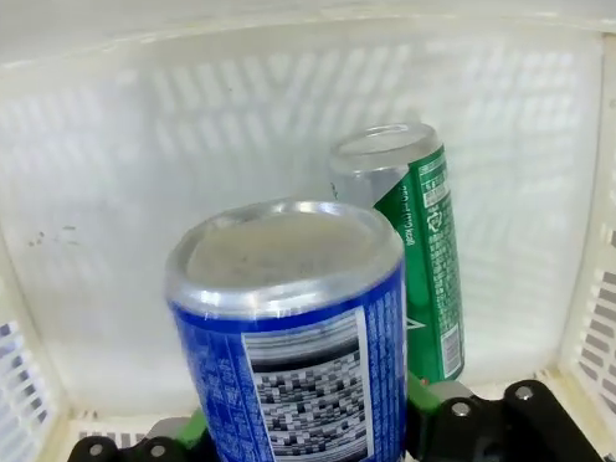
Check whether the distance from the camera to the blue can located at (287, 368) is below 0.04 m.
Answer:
No.
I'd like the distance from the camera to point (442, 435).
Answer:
0.098 m.
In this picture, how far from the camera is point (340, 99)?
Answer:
0.203 m.
